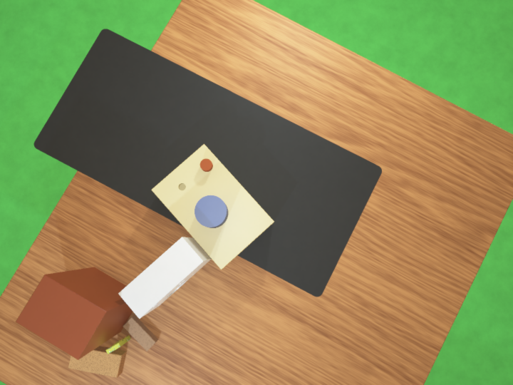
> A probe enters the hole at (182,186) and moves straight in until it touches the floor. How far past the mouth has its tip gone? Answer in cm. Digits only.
0.7
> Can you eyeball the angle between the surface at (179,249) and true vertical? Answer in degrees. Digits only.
90
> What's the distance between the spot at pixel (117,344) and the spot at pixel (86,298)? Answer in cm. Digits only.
15.0
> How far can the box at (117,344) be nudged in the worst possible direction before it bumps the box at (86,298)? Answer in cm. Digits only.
1.3
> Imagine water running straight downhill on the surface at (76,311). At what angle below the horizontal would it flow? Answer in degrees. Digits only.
0
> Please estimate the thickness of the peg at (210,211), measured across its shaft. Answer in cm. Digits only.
5.4
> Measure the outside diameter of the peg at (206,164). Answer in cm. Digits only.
2.2
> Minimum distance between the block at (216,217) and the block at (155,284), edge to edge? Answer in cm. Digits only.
0.5
